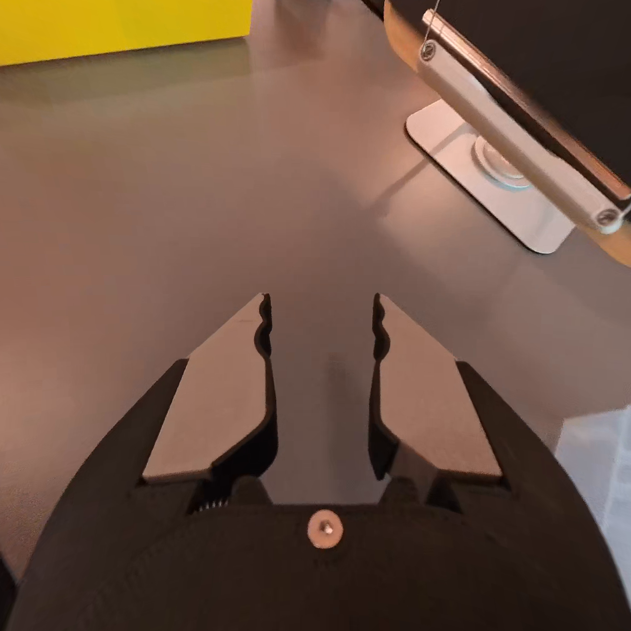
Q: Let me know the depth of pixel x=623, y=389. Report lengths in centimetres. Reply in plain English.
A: As far as I can tell, pixel x=623, y=389 is 27.8 cm from the camera.
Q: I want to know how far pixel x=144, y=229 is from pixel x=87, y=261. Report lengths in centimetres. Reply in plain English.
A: The estimated distance from pixel x=87, y=261 to pixel x=144, y=229 is 4.5 cm.
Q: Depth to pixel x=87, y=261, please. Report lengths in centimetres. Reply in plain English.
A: The camera sees pixel x=87, y=261 at a depth of 21.6 cm.
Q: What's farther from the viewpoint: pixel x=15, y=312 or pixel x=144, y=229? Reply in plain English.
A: Of the pair pixel x=15, y=312 and pixel x=144, y=229, the one farther out is pixel x=144, y=229.
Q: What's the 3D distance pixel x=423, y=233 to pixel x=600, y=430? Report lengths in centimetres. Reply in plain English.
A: The real-world distance between pixel x=423, y=233 and pixel x=600, y=430 is approximately 21.5 cm.
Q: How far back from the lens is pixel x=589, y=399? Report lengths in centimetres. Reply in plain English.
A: In camera coordinates, pixel x=589, y=399 has a depth of 26.5 cm.
